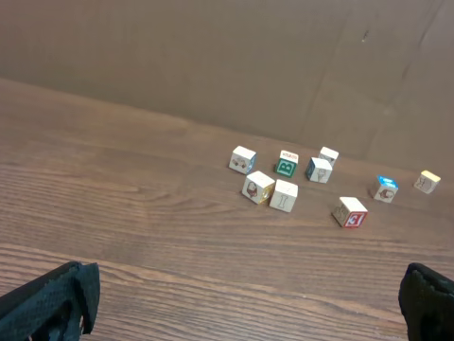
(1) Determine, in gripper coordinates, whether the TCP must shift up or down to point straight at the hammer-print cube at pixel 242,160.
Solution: Down
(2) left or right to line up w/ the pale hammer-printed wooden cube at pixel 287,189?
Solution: Right
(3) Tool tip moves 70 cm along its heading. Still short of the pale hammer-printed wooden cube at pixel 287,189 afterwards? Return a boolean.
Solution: False
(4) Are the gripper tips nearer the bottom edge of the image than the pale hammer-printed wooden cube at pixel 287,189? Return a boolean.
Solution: True
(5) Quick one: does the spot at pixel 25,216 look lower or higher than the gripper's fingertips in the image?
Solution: Higher
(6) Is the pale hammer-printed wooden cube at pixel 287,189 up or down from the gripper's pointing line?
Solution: Down
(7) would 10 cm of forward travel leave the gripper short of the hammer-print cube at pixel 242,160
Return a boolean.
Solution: True
